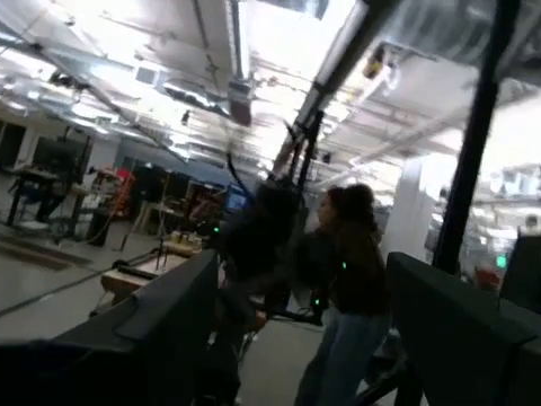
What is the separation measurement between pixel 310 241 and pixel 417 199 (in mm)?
4697

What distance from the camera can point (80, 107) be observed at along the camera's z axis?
5.312 m

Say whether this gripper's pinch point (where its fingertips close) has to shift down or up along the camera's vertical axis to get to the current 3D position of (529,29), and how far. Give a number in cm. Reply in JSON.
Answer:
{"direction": "up", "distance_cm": 32.3}

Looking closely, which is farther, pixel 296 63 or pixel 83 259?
pixel 83 259

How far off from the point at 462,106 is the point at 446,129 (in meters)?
0.485

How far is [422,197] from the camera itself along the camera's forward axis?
4.741m

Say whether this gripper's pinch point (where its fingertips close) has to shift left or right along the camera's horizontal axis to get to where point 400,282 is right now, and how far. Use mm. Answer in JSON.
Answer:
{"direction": "right", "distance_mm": 22}

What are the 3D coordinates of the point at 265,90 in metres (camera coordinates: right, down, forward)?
(-0.061, -1.382, 4.513)

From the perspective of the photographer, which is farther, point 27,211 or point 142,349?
point 27,211

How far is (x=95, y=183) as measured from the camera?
5309 mm

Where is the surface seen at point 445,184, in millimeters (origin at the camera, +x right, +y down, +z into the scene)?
(2286, -243, 4711)

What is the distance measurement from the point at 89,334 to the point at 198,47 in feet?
14.760

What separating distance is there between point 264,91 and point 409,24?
2.418 metres

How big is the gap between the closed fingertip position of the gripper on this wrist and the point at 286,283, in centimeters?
34.0

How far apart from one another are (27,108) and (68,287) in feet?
10.415

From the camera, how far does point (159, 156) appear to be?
18.101 ft

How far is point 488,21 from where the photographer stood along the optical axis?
88.88 inches

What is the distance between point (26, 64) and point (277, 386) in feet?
17.676

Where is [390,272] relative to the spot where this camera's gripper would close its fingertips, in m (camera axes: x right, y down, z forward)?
(0.022, 0.000, -0.006)

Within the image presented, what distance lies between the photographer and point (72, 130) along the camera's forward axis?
5.342 meters

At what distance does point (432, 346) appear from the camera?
8.1 centimetres

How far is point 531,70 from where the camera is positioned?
91.07 inches

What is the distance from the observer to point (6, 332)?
245.8cm

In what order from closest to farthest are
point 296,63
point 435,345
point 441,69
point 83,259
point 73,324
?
point 435,345
point 73,324
point 441,69
point 296,63
point 83,259

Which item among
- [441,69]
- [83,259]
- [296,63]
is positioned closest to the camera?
[441,69]

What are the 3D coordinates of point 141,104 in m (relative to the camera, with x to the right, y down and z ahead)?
(-1.894, -1.449, 5.390)
